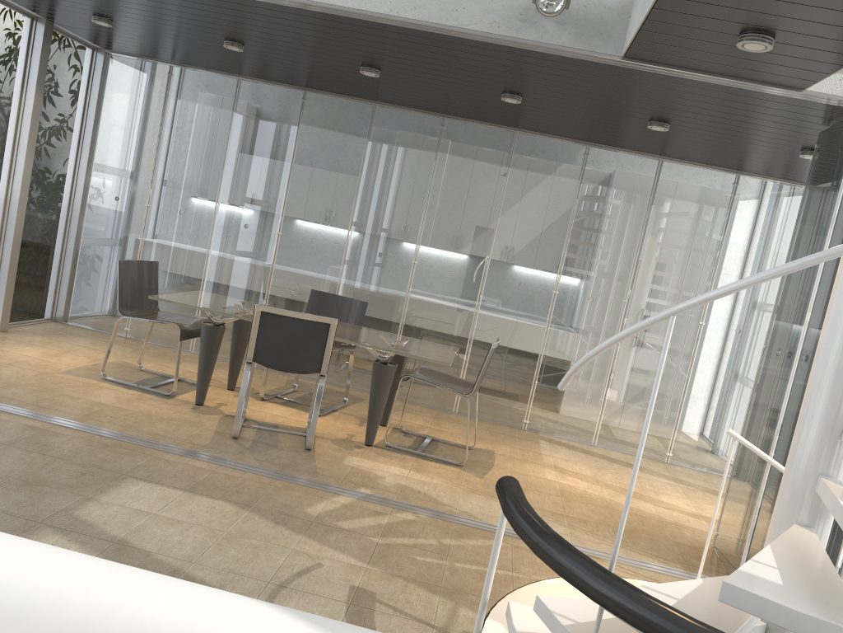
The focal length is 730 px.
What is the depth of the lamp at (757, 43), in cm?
320.6
